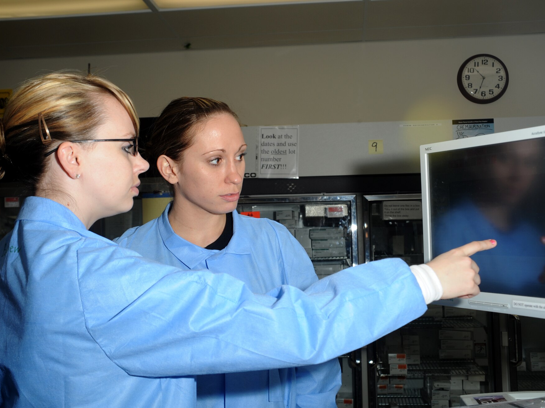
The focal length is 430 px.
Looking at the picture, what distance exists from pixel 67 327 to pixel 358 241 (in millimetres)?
2494

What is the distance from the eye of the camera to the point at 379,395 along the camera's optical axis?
319cm

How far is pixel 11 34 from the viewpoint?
332cm

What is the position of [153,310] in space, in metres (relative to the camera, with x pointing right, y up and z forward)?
(-0.21, -0.19, 0.75)

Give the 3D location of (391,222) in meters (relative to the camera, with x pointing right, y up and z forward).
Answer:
(0.93, -0.14, 3.31)

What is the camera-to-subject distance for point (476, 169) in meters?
1.11

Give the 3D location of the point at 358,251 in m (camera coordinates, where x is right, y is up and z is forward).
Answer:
(0.62, -0.34, 3.04)

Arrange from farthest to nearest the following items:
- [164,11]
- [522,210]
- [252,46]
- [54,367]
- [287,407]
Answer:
1. [252,46]
2. [164,11]
3. [287,407]
4. [522,210]
5. [54,367]

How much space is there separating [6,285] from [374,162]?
2.73 meters

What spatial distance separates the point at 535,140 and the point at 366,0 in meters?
2.19

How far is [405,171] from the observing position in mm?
3187

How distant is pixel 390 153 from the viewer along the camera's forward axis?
3.17 m

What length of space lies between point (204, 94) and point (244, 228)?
2.37m

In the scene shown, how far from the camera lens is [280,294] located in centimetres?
82

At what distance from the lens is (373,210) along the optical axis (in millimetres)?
3323

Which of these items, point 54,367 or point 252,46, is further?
point 252,46

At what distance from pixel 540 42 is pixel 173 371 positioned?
3.81 m

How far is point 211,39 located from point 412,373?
303 cm

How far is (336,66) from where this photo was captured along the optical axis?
3.49 meters

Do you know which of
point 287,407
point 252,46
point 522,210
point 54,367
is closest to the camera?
point 54,367

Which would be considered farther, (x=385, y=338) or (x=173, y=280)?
(x=385, y=338)

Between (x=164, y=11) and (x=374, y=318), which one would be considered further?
(x=164, y=11)

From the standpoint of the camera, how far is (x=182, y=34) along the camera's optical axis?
335cm
